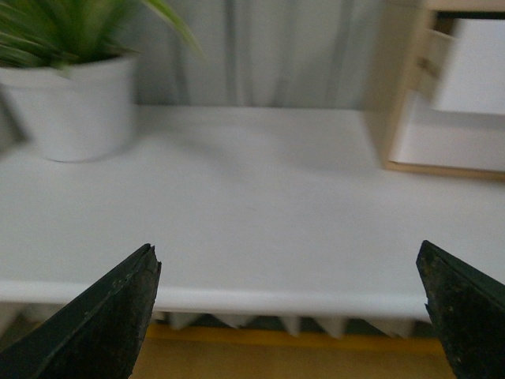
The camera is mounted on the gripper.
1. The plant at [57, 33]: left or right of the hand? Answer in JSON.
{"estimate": "left"}
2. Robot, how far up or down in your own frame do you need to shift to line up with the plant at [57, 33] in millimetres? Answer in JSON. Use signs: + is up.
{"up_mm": 47}
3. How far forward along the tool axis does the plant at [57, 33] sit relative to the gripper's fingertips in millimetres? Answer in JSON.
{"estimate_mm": 335}
